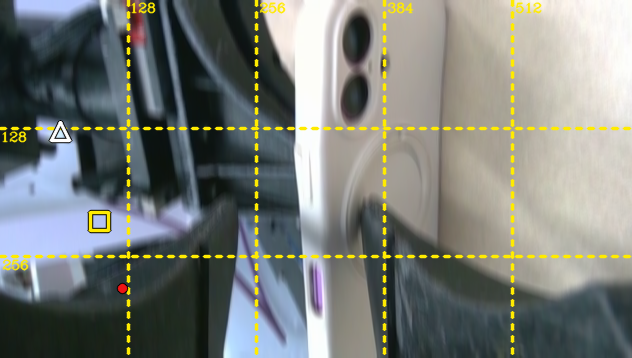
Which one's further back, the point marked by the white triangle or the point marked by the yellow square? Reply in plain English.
In this photo, of the point marked by the white triangle and the point marked by the yellow square, the more distant one is the point marked by the yellow square.
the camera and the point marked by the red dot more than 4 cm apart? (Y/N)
Y
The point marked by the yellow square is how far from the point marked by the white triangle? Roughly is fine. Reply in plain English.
The point marked by the white triangle and the point marked by the yellow square are 64 cm apart.
